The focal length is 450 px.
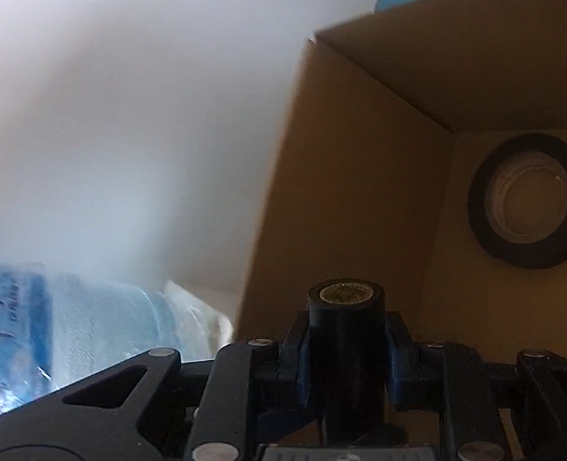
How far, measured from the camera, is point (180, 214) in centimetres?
80.5

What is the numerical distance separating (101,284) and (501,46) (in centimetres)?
56.2

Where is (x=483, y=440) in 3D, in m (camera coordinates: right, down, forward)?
(0.029, 0.032, 0.059)

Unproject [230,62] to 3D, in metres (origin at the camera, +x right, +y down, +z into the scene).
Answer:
(-0.104, -0.304, 0.794)

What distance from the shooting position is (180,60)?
74.0 cm

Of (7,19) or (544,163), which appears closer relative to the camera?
(544,163)

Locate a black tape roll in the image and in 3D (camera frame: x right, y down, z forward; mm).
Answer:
(531,201), at (114, -13, 187)

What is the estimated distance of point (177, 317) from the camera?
60.0cm

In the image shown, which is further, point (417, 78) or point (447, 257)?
point (447, 257)

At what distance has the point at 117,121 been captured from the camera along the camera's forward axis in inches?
27.63

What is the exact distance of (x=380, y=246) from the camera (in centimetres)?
21.8

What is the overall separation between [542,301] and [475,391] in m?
0.141

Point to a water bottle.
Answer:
(35,323)

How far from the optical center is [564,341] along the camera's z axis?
0.562 feet

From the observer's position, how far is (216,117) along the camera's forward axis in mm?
805

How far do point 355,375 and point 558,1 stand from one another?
0.124 m

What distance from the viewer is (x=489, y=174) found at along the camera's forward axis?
0.672ft

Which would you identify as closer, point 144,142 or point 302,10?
point 144,142

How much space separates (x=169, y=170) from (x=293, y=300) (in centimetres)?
63.4

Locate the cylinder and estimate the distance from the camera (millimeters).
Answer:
[346,335], 111 millimeters
